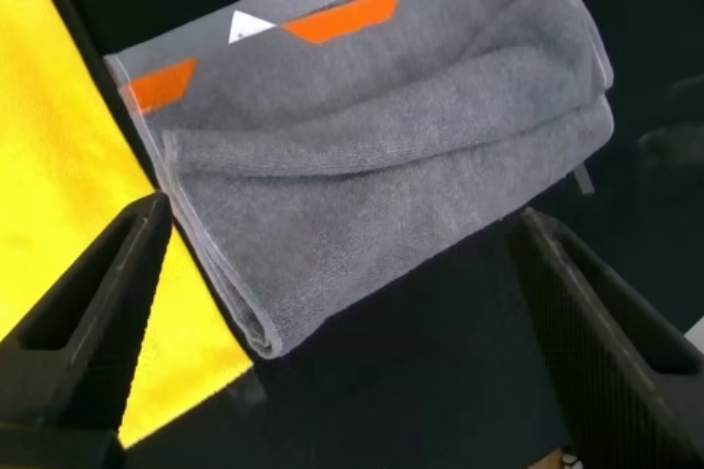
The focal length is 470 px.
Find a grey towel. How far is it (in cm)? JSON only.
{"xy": [349, 148], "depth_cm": 29.9}
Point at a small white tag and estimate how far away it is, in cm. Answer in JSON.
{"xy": [249, 24], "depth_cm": 28.1}
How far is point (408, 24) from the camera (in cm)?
31.9
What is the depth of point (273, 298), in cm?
27.2
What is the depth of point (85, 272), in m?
0.09
